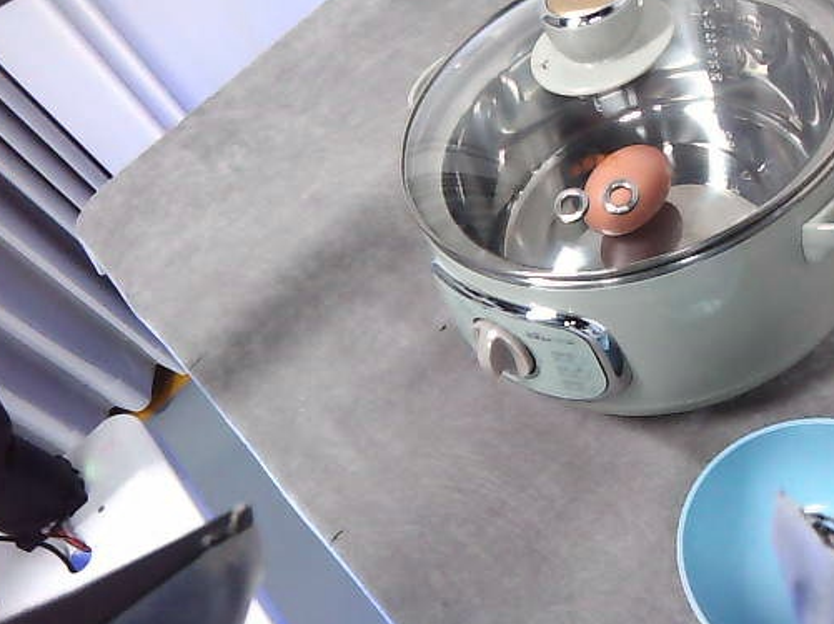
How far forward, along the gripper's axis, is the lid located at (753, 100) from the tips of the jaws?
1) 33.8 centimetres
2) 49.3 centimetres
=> 1)
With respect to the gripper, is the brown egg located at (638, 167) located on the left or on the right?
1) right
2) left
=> 1)
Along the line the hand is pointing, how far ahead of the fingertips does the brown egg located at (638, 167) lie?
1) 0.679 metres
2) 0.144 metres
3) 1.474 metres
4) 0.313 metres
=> 4)
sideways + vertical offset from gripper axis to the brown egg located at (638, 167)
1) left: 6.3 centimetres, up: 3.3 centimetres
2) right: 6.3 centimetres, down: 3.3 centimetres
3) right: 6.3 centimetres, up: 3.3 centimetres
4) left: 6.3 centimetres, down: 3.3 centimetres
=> 3)
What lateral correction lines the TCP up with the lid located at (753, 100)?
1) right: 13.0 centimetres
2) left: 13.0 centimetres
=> 1)
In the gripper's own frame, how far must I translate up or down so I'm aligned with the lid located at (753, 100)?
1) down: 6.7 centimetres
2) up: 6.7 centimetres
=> 2)
